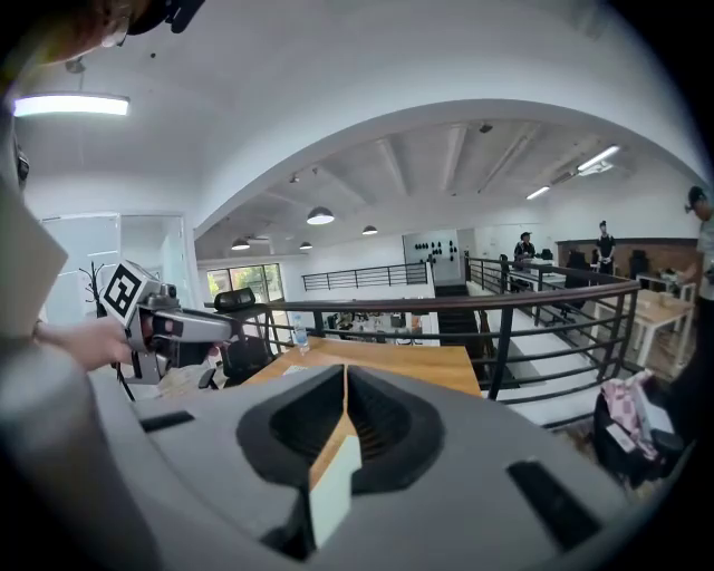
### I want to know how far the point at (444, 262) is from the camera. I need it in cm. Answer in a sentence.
Along the camera's viewing axis, the point at (444, 262) is 689.4 cm out.

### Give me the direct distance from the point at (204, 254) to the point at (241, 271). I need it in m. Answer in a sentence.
A straight line from the point at (204, 254) to the point at (241, 271) would be 1.955 m long.

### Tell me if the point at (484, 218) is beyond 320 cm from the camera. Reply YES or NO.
YES

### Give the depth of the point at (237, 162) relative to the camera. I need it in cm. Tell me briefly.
The depth of the point at (237, 162) is 138.2 cm.

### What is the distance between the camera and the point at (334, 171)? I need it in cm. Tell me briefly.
The point at (334, 171) sits 375.4 cm from the camera.

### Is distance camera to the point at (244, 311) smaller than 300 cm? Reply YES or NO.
YES

